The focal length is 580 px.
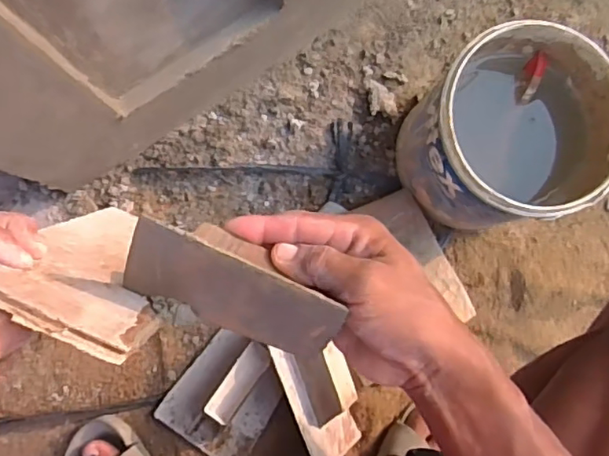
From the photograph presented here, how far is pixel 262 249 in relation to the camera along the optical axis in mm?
328

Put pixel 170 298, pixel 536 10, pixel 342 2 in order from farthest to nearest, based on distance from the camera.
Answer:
pixel 536 10
pixel 342 2
pixel 170 298

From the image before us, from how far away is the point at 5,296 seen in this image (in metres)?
0.273

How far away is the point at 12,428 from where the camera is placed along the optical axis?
0.618m

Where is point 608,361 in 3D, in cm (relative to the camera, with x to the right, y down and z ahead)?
(20.3, 8.9, 38.2)

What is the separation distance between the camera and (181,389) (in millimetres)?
616

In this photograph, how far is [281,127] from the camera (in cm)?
65.5

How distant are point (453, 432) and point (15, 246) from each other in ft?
0.836

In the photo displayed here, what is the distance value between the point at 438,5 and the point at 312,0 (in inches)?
8.45

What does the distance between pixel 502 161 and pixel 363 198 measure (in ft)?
0.529

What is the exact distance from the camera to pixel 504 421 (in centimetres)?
31.8

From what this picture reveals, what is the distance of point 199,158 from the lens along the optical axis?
642mm

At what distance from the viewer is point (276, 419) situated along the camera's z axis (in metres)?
0.622

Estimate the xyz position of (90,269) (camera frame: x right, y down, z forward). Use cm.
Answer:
(-12.3, 2.4, 33.9)

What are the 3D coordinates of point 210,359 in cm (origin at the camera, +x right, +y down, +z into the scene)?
(-9.9, 13.8, 62.0)

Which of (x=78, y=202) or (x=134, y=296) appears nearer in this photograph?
(x=134, y=296)

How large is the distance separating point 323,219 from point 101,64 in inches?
8.92

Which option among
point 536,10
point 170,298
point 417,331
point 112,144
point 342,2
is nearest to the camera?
point 417,331

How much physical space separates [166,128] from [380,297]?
0.392 meters

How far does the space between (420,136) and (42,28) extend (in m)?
0.360

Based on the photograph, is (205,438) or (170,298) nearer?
(170,298)

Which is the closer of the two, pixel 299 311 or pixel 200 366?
pixel 299 311

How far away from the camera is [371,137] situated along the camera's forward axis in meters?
0.691
